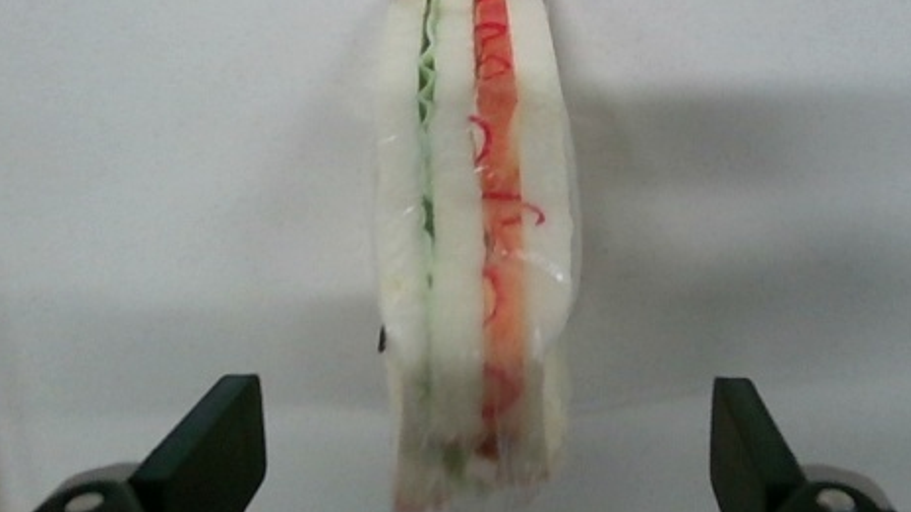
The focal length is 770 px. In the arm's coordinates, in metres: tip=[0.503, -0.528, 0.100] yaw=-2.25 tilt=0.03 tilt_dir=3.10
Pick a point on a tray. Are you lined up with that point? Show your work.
Tray: pixel (817, 10)
Where the gripper would land: (494, 383)
Gap right in the picture ≈ 0.101 m
Gap up in the picture ≈ 0.078 m
Picture right, in the arm's axes = (cos(yaw), sin(yaw)) = (cos(-2.25), sin(-2.25)) = (-0.628, -0.778)
Picture up, in the arm's axes = (-sin(yaw), cos(yaw)) = (0.778, -0.628)
Move = gap right · picture right + gap up · picture up = 0.101 · (-0.628, -0.778) + 0.078 · (0.778, -0.628) = (-0.003, -0.128) m
Target = tip + move = (0.503, -0.528) + (-0.003, -0.128) = (0.500, -0.656) m
Distance to move = √((-0.003)² + (-0.128)²) = 0.128 m
Lined up (within 0.02 m)? 0.128 ≥ 0.02, so no
